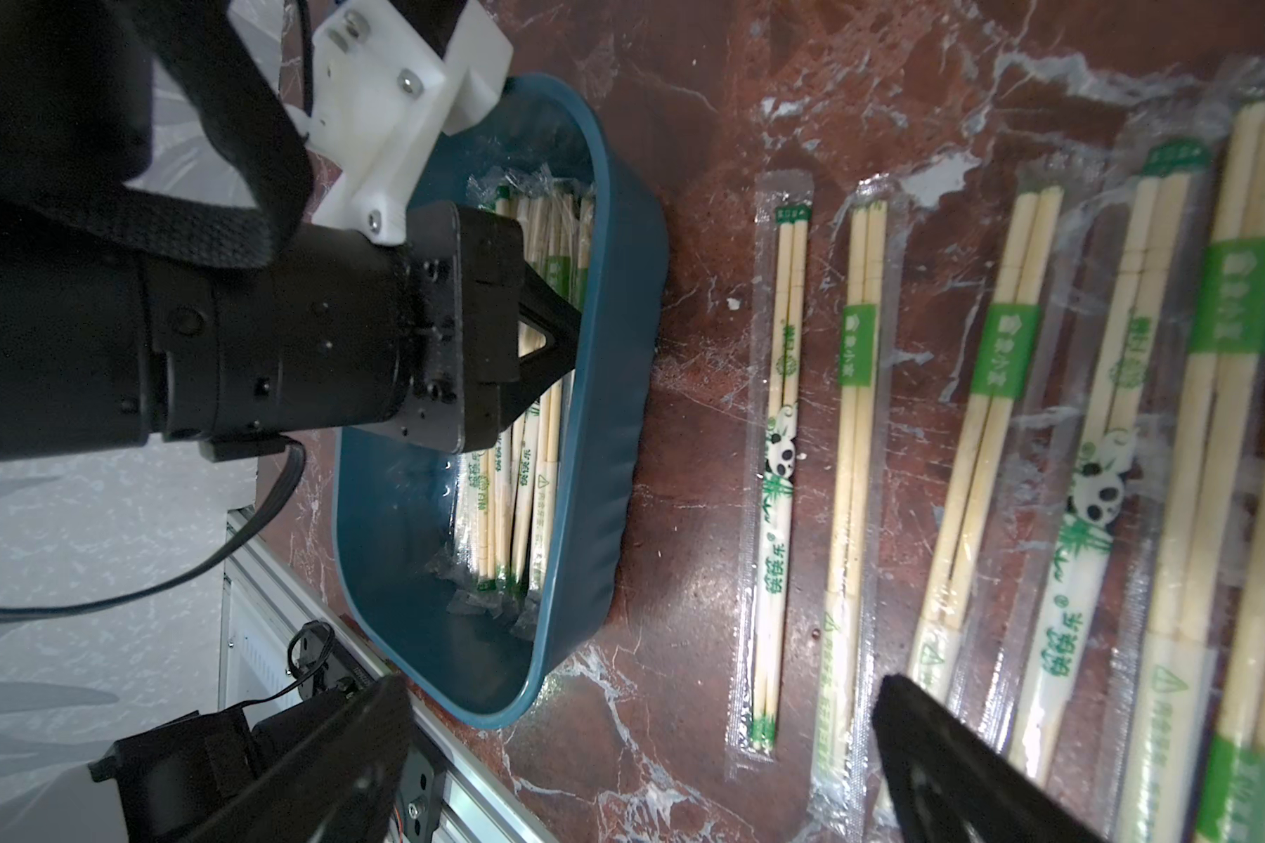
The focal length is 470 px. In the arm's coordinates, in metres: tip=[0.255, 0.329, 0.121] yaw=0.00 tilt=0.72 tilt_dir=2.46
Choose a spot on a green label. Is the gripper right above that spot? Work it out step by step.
Green label: at (1013, 320)
Going straight down, the gripper lands at: (802, 554)
Offset right in the picture ≈ 0.064 m
Offset up in the picture ≈ 0.079 m
Picture right, in the arm's axes = (cos(yaw), sin(yaw)) = (cos(0.00), sin(0.00)) = (1.000, 0.000)
Picture up, in the arm's axes = (-sin(yaw), cos(yaw)) = (0.000, 1.000)
Move = offset right · picture right + offset up · picture up = 0.064 · (1.000, 0.000) + 0.079 · (0.000, 1.000) = (0.064, 0.079) m
New position = tip + move = (0.255, 0.329) + (0.064, 0.079) = (0.319, 0.408) m
Distance to move = √(0.064² + 0.079²) = 0.102 m
Lined up (within 0.02 m)? 0.102 ≥ 0.02, so no
